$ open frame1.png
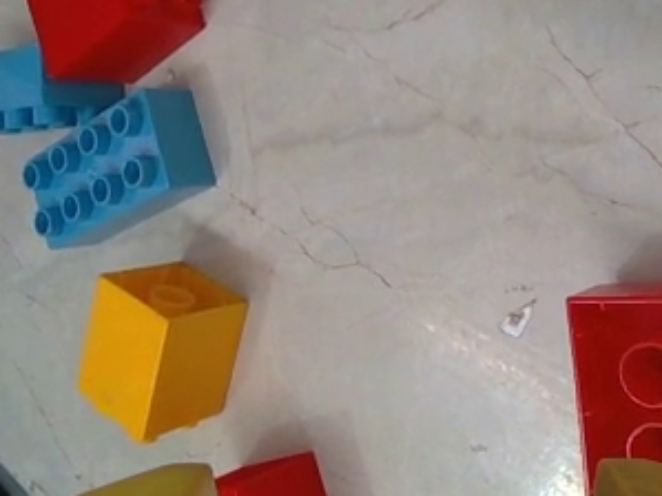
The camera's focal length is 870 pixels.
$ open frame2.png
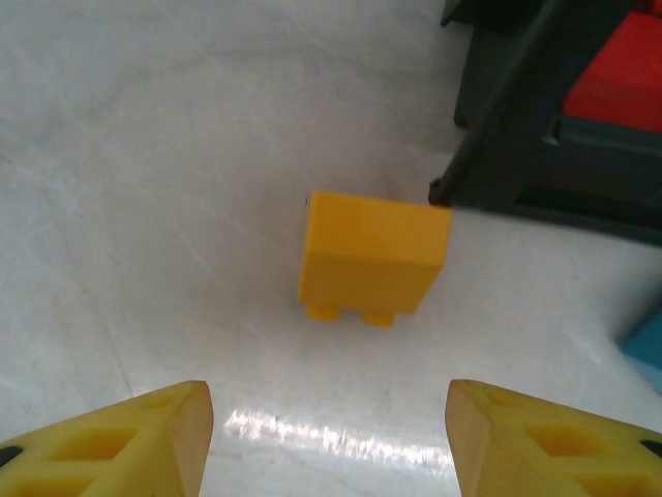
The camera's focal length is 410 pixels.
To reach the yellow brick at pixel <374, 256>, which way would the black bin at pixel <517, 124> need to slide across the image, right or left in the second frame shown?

left

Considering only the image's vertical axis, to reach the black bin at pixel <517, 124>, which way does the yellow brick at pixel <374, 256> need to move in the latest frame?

up

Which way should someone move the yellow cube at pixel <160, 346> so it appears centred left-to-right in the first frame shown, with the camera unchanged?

right

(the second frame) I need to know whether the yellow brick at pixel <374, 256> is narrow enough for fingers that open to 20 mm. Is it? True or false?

False.

